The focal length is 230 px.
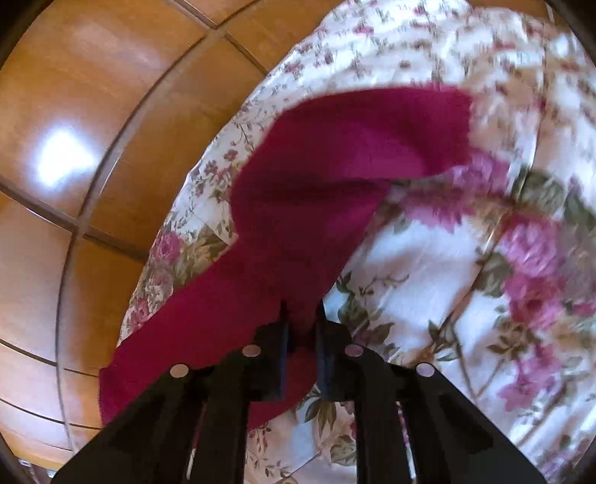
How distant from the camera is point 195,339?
0.499 ft

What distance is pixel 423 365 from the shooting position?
0.215 ft

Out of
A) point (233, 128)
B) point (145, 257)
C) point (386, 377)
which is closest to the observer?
point (386, 377)

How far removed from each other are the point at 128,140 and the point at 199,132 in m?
0.120

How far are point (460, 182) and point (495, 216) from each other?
28 millimetres

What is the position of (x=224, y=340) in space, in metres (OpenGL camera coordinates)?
(-0.049, -0.066, -0.141)

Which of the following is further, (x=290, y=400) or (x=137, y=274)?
(x=137, y=274)

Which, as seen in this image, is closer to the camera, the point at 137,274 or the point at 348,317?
the point at 348,317

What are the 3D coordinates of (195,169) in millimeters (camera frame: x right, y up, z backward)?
(-141, 100, -290)

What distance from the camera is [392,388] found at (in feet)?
0.187

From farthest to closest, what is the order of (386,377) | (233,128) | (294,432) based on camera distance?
(233,128), (294,432), (386,377)

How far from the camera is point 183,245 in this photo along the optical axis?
23.9 centimetres

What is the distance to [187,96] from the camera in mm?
286

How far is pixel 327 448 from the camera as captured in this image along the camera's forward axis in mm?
86

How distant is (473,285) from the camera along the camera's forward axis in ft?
0.270

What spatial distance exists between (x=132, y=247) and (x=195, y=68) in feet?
1.051

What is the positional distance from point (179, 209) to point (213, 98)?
0.649 ft

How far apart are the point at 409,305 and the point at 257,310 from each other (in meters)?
0.089

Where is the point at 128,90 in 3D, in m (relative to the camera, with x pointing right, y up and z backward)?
(-0.250, 0.228, -0.221)

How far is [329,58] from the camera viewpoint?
0.219 m

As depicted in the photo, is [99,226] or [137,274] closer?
[99,226]

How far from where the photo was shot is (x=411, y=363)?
0.283ft

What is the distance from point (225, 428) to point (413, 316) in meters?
0.090
